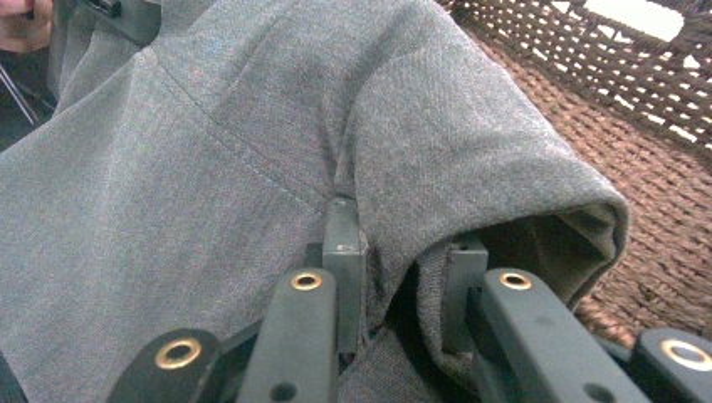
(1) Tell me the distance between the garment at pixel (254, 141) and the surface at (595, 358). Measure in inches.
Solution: Estimated: 4 in.
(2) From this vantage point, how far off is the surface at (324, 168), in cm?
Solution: That's 11 cm.
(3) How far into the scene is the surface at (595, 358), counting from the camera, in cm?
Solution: 5 cm or so.
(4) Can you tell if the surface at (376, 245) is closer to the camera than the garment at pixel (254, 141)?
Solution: yes
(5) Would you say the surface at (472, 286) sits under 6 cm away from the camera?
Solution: no
